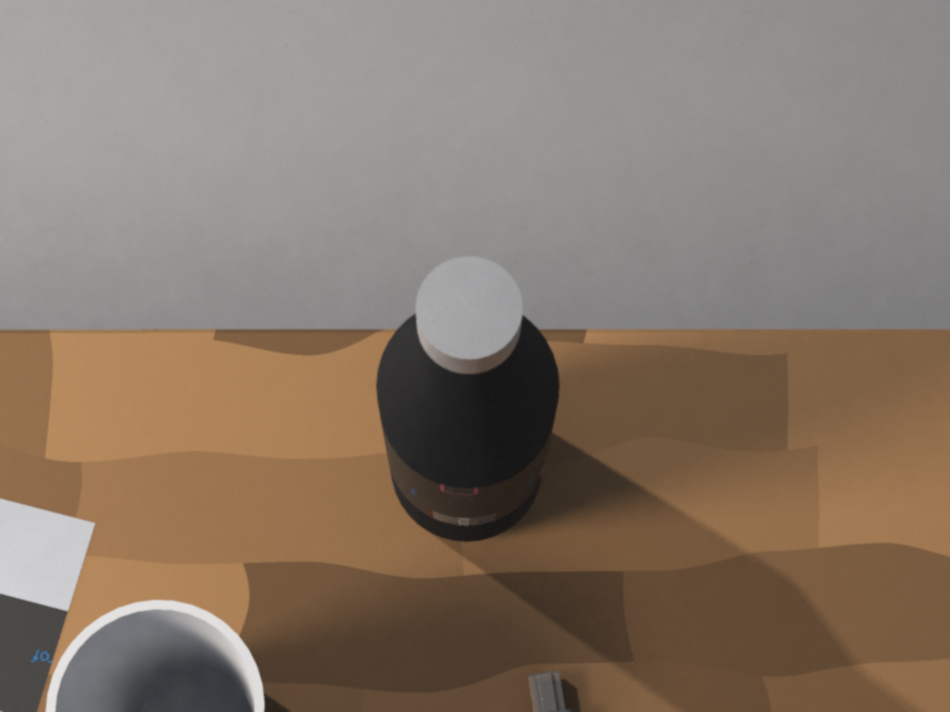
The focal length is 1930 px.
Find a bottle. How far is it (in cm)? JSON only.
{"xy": [467, 402], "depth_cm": 58.5}
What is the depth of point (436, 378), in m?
0.572
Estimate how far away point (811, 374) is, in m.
0.775
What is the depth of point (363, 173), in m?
1.509
